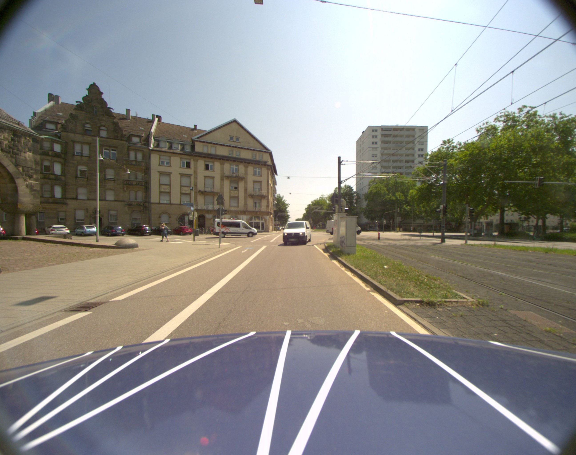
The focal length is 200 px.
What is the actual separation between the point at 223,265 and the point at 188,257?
10.9 ft

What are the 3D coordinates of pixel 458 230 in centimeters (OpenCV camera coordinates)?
(6378, 43, 7599)

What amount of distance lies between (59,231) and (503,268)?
43949 millimetres

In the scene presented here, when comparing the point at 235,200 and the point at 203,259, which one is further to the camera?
the point at 235,200

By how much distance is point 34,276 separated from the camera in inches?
265

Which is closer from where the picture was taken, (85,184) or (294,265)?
(294,265)

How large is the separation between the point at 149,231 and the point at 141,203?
741 cm

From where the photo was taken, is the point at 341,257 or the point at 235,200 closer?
the point at 341,257

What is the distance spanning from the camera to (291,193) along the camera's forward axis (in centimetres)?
5664

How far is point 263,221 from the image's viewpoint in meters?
46.2

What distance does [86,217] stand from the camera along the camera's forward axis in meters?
33.4

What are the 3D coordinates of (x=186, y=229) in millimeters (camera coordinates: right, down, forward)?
(-17126, -50, 33874)

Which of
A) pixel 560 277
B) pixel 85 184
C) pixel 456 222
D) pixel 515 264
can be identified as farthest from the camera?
pixel 456 222

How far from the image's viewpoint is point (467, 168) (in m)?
32.4

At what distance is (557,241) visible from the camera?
2184 cm

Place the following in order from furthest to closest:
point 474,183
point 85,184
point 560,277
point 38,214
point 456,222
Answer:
1. point 456,222
2. point 85,184
3. point 474,183
4. point 38,214
5. point 560,277

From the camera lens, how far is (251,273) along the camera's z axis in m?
7.31

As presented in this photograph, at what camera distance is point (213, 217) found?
41.6 m

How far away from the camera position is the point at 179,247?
15103 mm

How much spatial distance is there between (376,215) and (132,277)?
246 ft

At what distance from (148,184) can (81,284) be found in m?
37.7

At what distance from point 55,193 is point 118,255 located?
3435cm

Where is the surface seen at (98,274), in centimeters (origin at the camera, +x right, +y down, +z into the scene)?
(-679, 158, 720)
